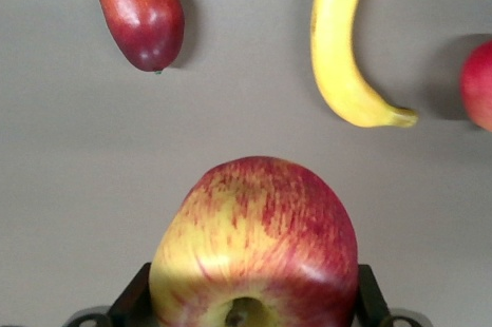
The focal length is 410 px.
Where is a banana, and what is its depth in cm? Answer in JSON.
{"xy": [345, 91], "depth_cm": 35.4}
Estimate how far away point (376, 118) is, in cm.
36.8
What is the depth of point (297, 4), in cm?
36.9
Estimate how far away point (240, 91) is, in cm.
40.7
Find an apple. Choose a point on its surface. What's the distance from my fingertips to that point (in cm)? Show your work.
Where the fingertips would meet: at (256, 293), depth ≈ 16.4 cm
Apple: at (253, 271), depth ≈ 11.6 cm
Forward = object depth − fingertip depth = 11.6 − 16.4 = -4.8 cm
Right of the fingertips ≈ 0.2 cm
Down from the fingertips ≈ -2.4 cm
Total distance = √(forward² + right² + down²) = √((-4.8)² + 0.2² + (-2.4)²) = 5.4 cm
